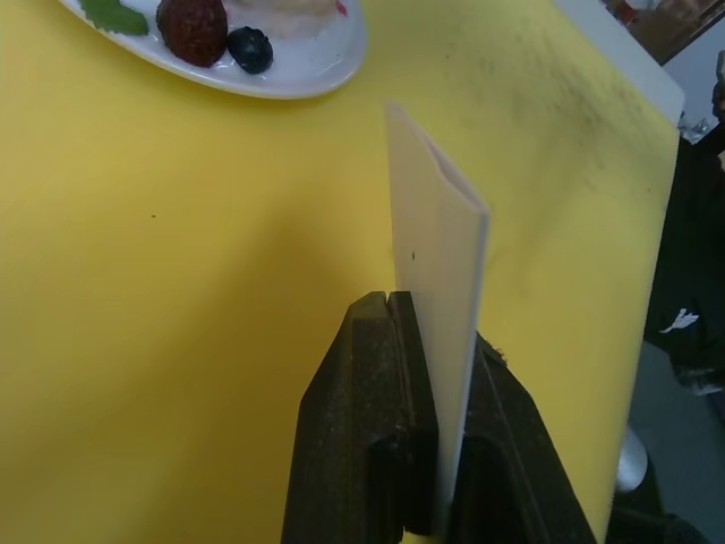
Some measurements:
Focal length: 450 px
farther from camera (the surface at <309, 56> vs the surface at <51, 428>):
the surface at <309, 56>
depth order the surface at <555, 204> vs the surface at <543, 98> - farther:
the surface at <543, 98>
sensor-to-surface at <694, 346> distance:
0.814 m
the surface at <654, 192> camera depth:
0.296 m
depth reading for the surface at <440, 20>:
0.252 m
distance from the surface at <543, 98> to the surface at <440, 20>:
0.080 m
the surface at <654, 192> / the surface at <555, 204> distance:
0.128 m
